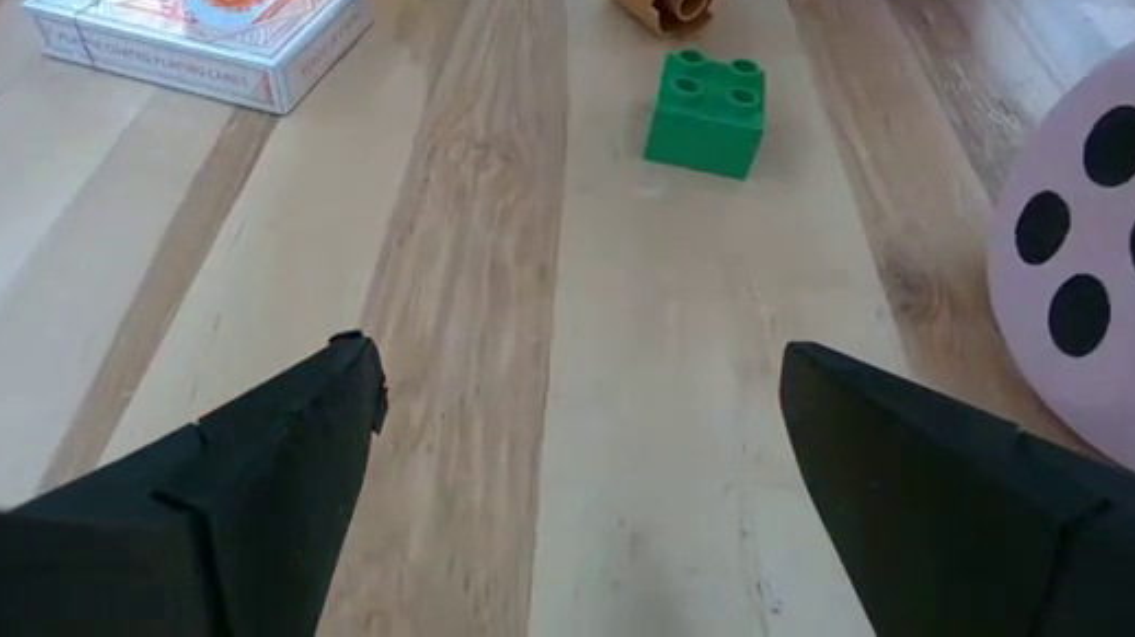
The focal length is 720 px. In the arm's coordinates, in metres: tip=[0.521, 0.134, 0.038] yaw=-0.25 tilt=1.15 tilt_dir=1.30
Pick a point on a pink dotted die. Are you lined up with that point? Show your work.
Pink dotted die: pixel (1107, 265)
Going straight down, the gripper lands at: (557, 512)
Error right in the picture: about 0.112 m
Error up in the picture: about 0.036 m
Picture right, in the arm's axes = (cos(yaw), sin(yaw)) = (cos(-0.25), sin(-0.25)) = (0.969, -0.247)
Picture up, in the arm's axes = (-sin(yaw), cos(yaw)) = (0.247, 0.969)
Move = error right * picture right + error up * picture up = 0.112 * (0.969, -0.247) + 0.036 * (0.247, 0.969) = (0.117, 0.007) m
Goal = tip + move = (0.521, 0.134) + (0.117, 0.007) = (0.638, 0.141) m
Length of the move = sqrt(0.117^2 + 0.007^2) = 0.117 m
Lined up (within 0.02 m)? 0.117 >= 0.02, so no
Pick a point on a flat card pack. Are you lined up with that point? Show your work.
Flat card pack: pixel (202, 12)
Going straight down, the gripper lands at: (557, 512)
Error right in the picture: about -0.111 m
Error up in the picture: about 0.149 m
Picture right, in the arm's axes = (cos(yaw), sin(yaw)) = (cos(-0.25), sin(-0.25)) = (0.969, -0.247)
Picture up, in the arm's axes = (-sin(yaw), cos(yaw)) = (0.247, 0.969)
Move = error right * picture right + error up * picture up = -0.111 * (0.969, -0.247) + 0.149 * (0.247, 0.969) = (-0.071, 0.172) m
Goal = tip + move = (0.521, 0.134) + (-0.071, 0.172) = (0.450, 0.306) m
Length of the move = sqrt((-0.071)^2 + 0.172^2) = 0.186 m
Lined up (within 0.02 m)? 0.186 >= 0.02, so no
